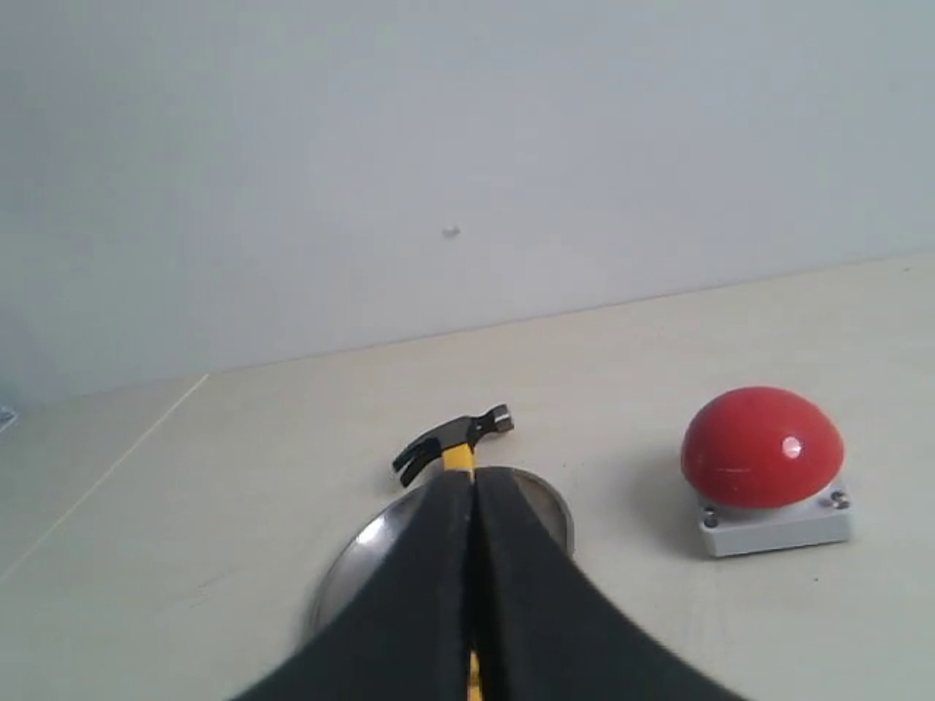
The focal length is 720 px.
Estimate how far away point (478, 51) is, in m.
0.63
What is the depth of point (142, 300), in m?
1.01
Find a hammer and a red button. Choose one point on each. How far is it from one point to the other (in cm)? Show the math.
Hammer: at (449, 441), depth ~ 60.9 cm
Red button: at (761, 449), depth ~ 40.1 cm
Offset across the image ~ 18.0 cm
Depth offset = 60.9 - 40.1 = 20.8 cm
Straight-line distance = sqrt(offset across the image**2 + depth offset**2) = sqrt(18.0**2 + 20.8**2) = 27.5 cm
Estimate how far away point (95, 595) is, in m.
0.69
